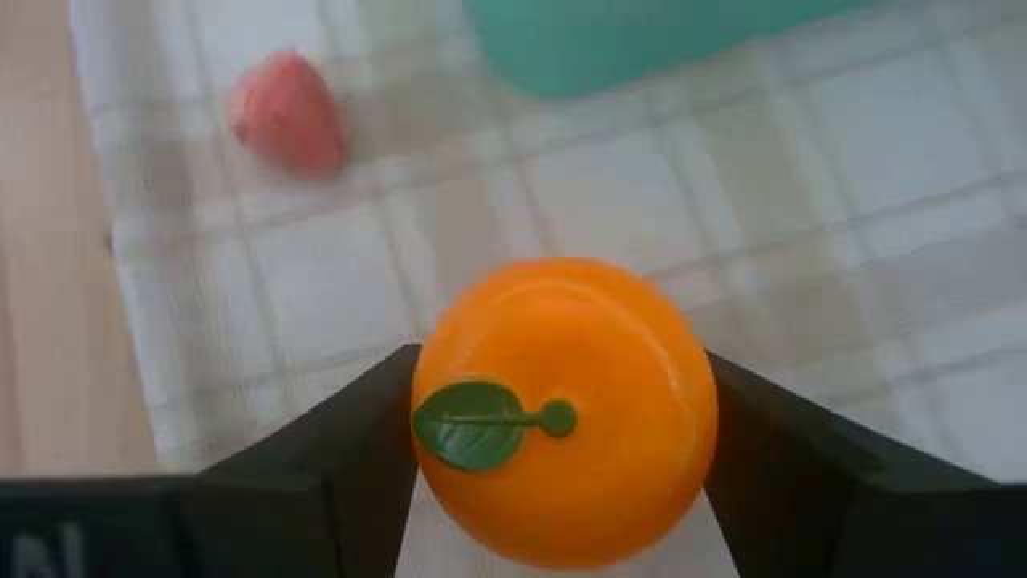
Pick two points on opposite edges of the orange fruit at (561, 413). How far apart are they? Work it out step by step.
Physical size ≈ 4.4 cm
Endpoints: (413, 413), (716, 413)
Size in pixels = 716 - 413 = 303 px
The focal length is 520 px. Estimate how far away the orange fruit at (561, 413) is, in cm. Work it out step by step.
Depth = focal length * physical size / size in pixels = 520 * 4.4 / 303 = 7.6 cm
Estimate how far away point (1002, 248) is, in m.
0.124
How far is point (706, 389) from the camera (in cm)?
7.7
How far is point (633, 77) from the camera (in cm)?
13.4
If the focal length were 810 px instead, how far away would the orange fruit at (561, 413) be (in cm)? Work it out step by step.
Depth = focal length * physical size / size in pixels = 810 * 4.4 / 303 = 11.8 cm
